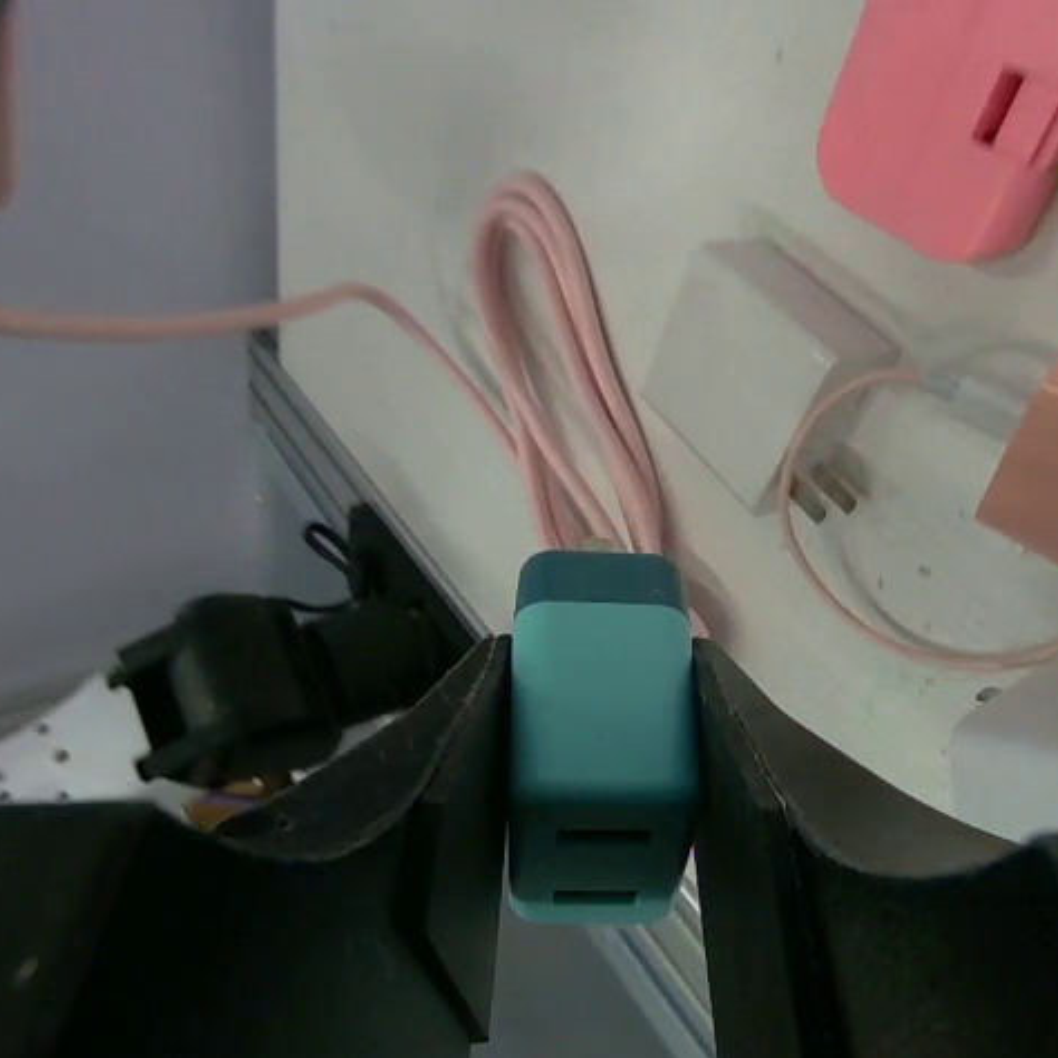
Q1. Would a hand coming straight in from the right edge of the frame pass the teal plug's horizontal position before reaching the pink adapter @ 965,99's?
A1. no

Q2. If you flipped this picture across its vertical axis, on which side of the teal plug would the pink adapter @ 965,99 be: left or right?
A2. left

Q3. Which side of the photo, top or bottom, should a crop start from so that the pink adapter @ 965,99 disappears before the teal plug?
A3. top

